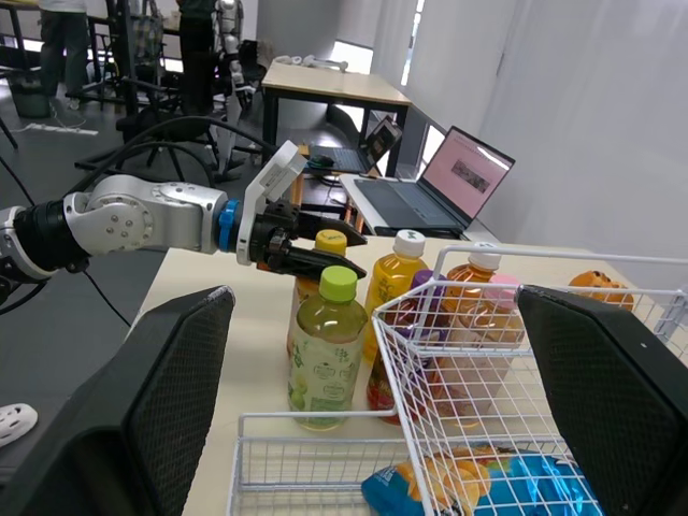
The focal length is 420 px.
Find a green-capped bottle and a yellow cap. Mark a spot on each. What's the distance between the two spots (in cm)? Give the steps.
Green-capped bottle: at (330, 319), depth: about 35.0 cm
Yellow cap: at (330, 241), depth: about 40.3 cm
Offset across the image: about 6.8 cm
Depth offset = 40.3 - 35.0 = 5.3 cm
Distance = sqrt(offset across the image^2 + depth offset^2) = sqrt(6.8^2 + 5.3^2) = 8.6 cm
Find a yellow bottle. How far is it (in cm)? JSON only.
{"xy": [395, 269], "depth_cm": 43.2}
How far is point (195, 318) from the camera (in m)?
0.076
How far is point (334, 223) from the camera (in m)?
0.441
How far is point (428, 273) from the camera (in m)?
0.365
